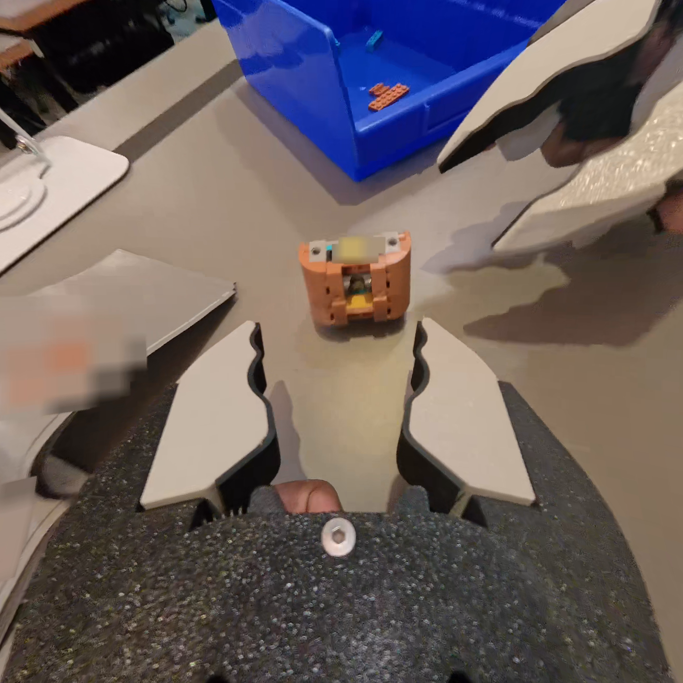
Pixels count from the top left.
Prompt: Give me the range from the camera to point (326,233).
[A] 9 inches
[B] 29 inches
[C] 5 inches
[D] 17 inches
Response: A

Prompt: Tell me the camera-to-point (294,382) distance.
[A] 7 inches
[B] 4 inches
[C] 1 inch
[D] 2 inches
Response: A

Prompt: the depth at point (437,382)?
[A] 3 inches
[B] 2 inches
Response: A

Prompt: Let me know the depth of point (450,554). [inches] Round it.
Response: 2 inches

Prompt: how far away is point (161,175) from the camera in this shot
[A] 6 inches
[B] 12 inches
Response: B

